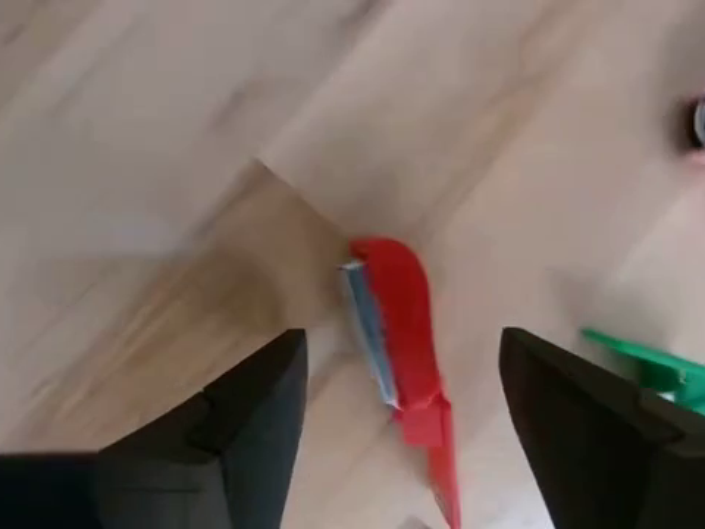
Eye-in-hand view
Guess how far point (303, 291) is from the lens. (in mm) Answer in JSON. -> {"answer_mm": 126}
Guess how far point (483, 174) is from the lens. (in mm) Answer in JSON. -> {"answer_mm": 130}
Guess how far point (579, 363) is from the lens. (in mm) Answer in JSON. -> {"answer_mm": 83}
Guess how far point (388, 256) is from the lens. (in mm) Answer in JSON. -> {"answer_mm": 111}
Guess how far point (11, 391) is from the lens. (in mm) Answer in JSON. -> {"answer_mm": 119}
Guess how far point (329, 44) is from the lens. (in mm) Answer in JSON. -> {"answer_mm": 118}
Is point (30, 96) more than 200 mm from where the picture was taken? Answer in JSON. -> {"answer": false}
Tell me how far it is between point (483, 174) and point (579, 363). (in mm) Answer in JSON. -> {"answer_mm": 63}
